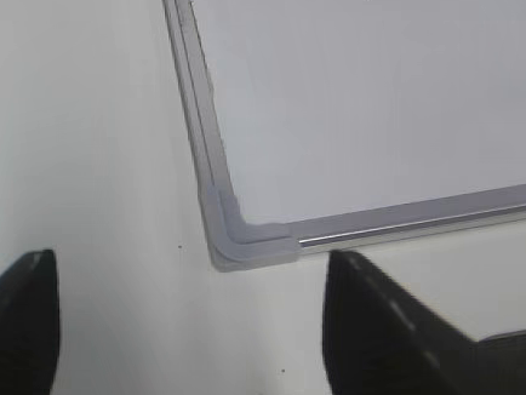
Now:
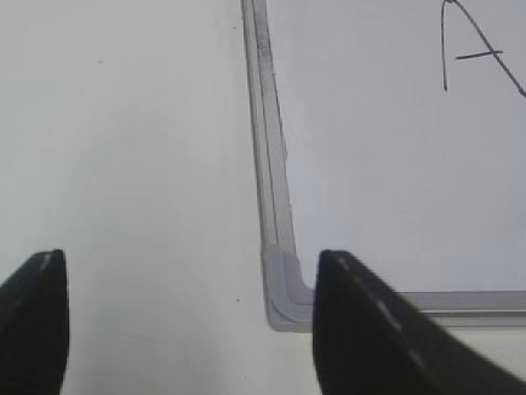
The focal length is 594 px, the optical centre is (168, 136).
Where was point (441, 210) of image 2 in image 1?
[372, 124]
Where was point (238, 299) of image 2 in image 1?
[179, 247]
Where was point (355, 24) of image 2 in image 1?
out of view
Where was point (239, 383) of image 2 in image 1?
[190, 331]
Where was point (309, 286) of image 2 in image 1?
[249, 222]
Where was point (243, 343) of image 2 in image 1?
[189, 291]
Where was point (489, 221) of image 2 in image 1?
[419, 128]
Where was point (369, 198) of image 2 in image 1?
[300, 121]
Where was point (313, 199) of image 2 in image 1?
[244, 131]
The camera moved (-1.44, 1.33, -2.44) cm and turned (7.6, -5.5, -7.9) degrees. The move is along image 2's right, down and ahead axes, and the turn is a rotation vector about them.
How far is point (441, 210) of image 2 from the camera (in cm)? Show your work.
In image 1: (372, 124)
Lens distortion: small
Without the rotation = (372, 124) rotated by (-7.6, 5.5, 7.9) degrees = (434, 238)
Parallax in y = 238 − 210 = 28 px
Pixels from centre = 238 − 136 = 102 px
Depth = (focal length × move down − pixels from centre × move ahead) / parallax = (594 × 1.33 − 102 × (-2.44)) / 28 = (790.02 − (-248.88)) / 28 = 1038.9 / 28 = 37.1 cm
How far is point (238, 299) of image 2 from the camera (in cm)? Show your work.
In image 1: (179, 247)
Lens distortion: small
Without the rotation = (179, 247) rotated by (-7.6, 5.5, 7.9) degrees = (216, 336)
Parallax in y = 336 − 299 = 37 px
Pixels from centre = 336 − 136 = 200 px
Depth = (focal length × move down − pixels from centre × move ahead) / parallax = (594 × 1.33 − 200 × (-2.44)) / 37 = (790.02 − (-488)) / 37 = 1278.02 / 37 = 34.5 cm
